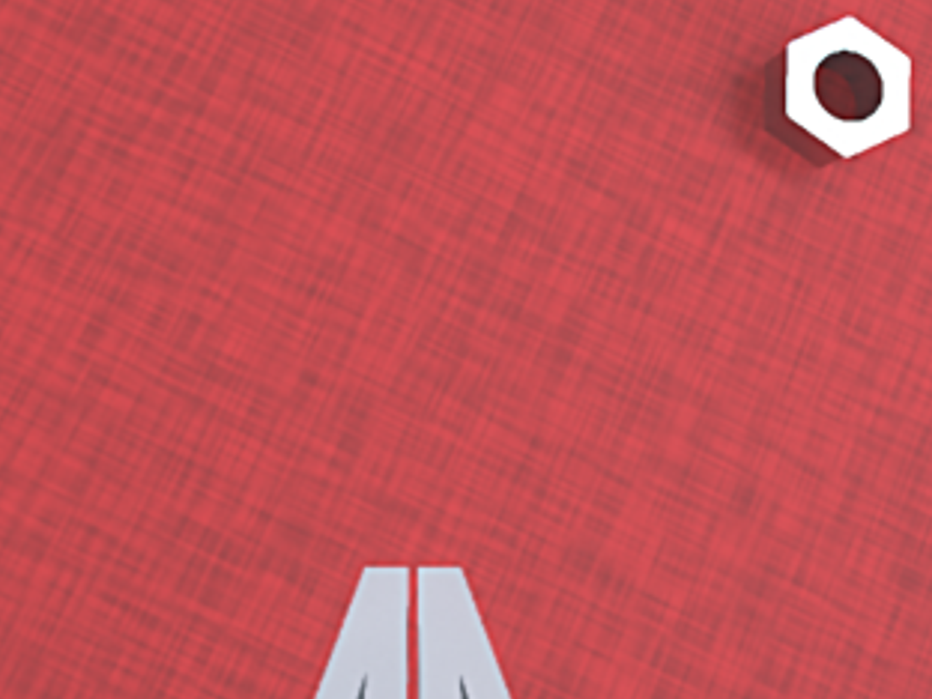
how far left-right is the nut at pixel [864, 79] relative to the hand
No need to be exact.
right: 10 cm
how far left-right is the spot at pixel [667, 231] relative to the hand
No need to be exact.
right: 5 cm
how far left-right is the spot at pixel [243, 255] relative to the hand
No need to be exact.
left: 3 cm
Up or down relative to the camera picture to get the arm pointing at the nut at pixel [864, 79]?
up
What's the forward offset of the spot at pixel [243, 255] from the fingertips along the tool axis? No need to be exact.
approx. 14 cm
